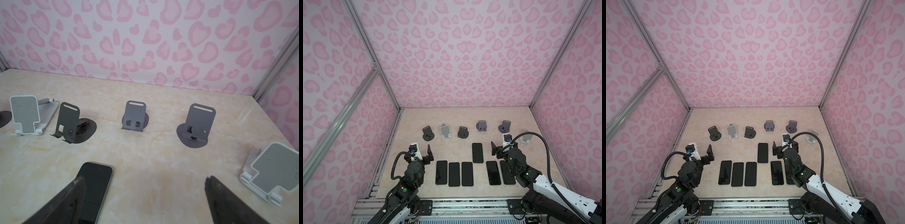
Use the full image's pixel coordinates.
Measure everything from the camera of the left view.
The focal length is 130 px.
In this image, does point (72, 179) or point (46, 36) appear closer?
point (72, 179)

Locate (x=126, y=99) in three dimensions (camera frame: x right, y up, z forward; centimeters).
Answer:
(-8.6, 4.3, 46.2)

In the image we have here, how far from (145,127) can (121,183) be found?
153mm

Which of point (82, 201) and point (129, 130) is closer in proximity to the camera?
point (82, 201)

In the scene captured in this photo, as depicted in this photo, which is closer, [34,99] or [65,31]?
[34,99]

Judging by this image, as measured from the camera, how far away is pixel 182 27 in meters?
0.45

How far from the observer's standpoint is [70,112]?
0.964ft

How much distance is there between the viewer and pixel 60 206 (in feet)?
0.22

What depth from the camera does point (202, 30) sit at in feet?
1.46

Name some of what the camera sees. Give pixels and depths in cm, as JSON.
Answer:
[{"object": "phone", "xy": [95, 180], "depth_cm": 25.3}]

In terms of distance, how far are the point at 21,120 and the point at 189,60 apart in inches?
22.32

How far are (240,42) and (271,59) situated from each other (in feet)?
0.44

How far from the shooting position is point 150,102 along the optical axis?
1.508 ft

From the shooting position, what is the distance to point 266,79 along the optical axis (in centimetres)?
49.7

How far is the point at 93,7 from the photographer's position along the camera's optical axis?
43.6 cm

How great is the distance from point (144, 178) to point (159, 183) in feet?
0.11

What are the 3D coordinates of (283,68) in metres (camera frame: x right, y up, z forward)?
(0.465, 0.142, 0.460)

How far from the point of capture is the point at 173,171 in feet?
0.94
